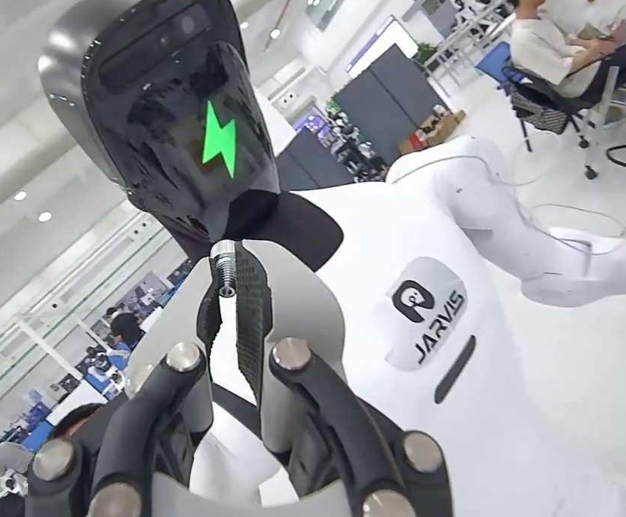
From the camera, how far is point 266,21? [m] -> About 5.343m.
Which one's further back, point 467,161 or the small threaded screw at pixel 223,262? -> Point 467,161.
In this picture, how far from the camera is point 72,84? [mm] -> About 218mm.
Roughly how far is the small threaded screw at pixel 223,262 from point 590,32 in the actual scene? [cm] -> About 238.1cm.
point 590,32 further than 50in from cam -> Yes.
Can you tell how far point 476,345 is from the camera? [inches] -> About 13.1in.
